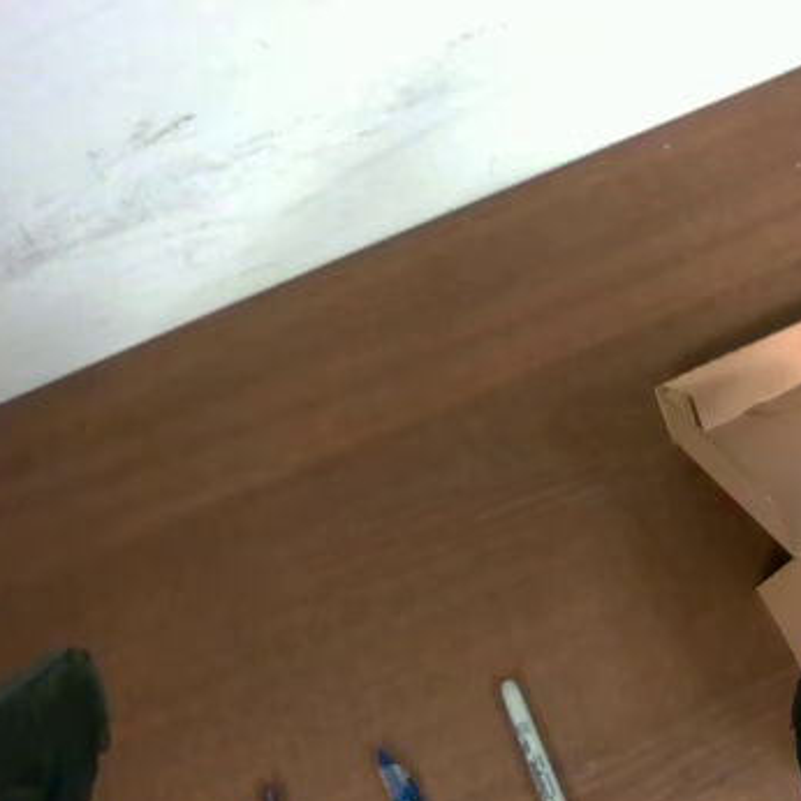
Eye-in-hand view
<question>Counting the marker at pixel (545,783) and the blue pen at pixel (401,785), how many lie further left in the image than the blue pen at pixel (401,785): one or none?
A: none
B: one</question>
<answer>A</answer>
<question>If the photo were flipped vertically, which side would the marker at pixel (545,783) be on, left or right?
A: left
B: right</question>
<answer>B</answer>
